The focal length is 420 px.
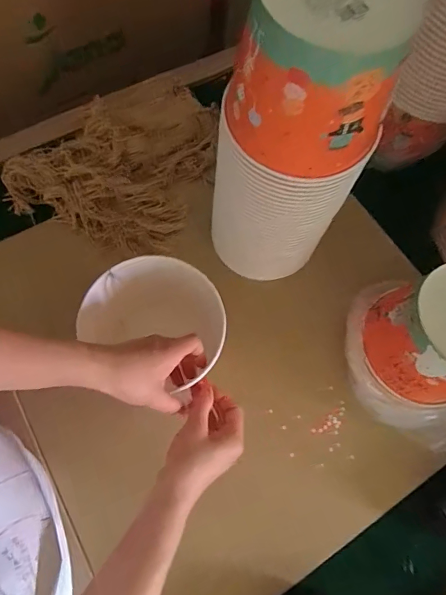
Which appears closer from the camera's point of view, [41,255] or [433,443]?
[433,443]

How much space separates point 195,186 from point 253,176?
203mm

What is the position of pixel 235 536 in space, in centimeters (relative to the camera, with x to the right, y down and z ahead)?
(1.5, 29.1, 53.9)

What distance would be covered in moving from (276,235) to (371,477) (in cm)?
33.3

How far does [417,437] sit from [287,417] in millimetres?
166

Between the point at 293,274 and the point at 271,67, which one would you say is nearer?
the point at 271,67

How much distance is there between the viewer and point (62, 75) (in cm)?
89.7

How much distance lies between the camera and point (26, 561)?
0.33m

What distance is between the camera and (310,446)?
1.876ft

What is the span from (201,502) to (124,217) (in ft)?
1.35

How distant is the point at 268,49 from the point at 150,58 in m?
0.80

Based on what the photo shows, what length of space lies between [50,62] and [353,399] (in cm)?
91.5

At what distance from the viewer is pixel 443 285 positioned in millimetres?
482

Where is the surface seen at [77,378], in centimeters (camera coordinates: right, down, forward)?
(-13.5, 7.4, 39.3)

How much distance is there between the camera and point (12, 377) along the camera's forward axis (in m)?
0.38

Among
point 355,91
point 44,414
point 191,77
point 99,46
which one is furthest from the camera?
point 99,46

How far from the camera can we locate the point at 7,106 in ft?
3.17

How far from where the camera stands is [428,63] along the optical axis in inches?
21.30

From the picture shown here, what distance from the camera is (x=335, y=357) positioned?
2.022 ft

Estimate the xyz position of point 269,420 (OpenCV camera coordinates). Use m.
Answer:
(0.062, 0.163, 0.581)

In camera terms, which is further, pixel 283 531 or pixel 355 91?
pixel 283 531

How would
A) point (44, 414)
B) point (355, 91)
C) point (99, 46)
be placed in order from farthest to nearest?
point (99, 46) → point (44, 414) → point (355, 91)

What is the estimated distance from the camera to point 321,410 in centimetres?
58.9
